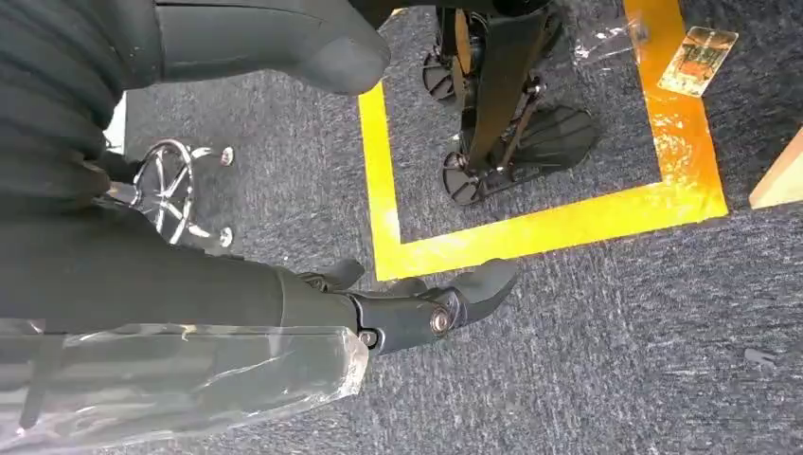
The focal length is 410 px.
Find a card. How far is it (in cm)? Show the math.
Position in the image: (699, 60)
Endpoints: (678, 48), (716, 71)
Span in the image = √((716 − 678)² + (71 − 48)²) = 44 px
Real span ≈ 5.4 cm
Distance from the camera = focal length × real span ÷ span in the image = 410 × 5.4 ÷ 44 = 50.3 cm
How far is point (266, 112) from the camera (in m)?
0.972
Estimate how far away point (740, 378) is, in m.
0.453
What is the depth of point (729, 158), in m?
0.483
